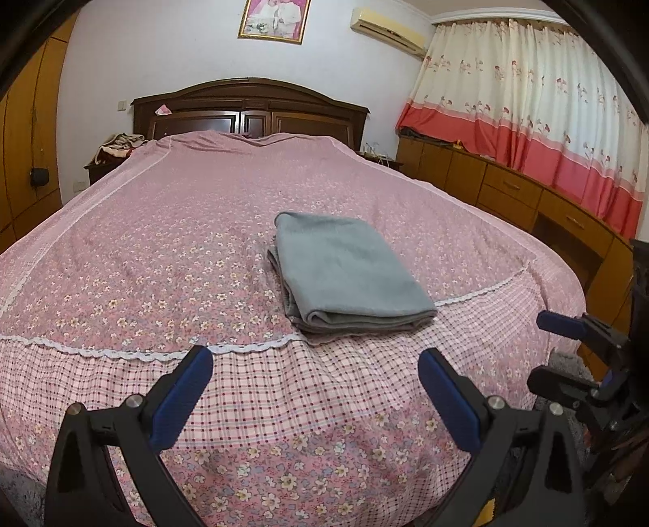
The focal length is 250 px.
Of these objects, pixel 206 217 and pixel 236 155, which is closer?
pixel 206 217

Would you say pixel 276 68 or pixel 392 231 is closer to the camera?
pixel 392 231

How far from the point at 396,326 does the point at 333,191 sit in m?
0.460

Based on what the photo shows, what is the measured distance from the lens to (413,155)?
2.041m

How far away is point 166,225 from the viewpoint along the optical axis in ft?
1.220

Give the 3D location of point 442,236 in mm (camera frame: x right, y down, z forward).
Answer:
(251, -82, 446)

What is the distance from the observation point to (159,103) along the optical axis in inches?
51.27

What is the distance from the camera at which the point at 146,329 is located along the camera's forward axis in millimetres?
198

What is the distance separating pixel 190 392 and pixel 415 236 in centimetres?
42.2

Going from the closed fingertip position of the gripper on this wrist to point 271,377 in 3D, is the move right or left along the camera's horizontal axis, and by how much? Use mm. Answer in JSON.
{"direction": "left", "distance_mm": 32}

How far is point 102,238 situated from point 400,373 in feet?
1.569

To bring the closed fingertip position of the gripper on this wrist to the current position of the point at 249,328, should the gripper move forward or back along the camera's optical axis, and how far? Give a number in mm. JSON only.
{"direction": "forward", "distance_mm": 86}

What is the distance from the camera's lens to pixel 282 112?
1716 millimetres

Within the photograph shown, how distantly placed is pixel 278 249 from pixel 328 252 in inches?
2.48

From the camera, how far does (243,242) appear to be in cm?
34.0

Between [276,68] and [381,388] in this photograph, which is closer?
[381,388]

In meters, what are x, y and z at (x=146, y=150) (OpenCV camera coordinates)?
(-1.044, -0.792, 1.157)

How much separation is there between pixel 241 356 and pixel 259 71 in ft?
7.166

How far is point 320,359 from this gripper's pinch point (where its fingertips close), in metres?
0.068

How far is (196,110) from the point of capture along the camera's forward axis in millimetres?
1465

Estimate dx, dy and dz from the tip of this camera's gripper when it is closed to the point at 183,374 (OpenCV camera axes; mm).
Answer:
(-50, 2, -48)

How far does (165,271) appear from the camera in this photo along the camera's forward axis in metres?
0.271

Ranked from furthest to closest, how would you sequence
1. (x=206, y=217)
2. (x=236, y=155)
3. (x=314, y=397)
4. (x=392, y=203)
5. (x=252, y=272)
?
(x=236, y=155)
(x=392, y=203)
(x=206, y=217)
(x=252, y=272)
(x=314, y=397)

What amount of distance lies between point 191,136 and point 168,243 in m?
1.436

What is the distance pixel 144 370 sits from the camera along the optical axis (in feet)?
0.544

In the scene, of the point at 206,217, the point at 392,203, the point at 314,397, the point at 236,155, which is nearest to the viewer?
the point at 314,397

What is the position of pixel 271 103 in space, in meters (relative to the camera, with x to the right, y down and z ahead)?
(-0.345, -1.403, 1.657)
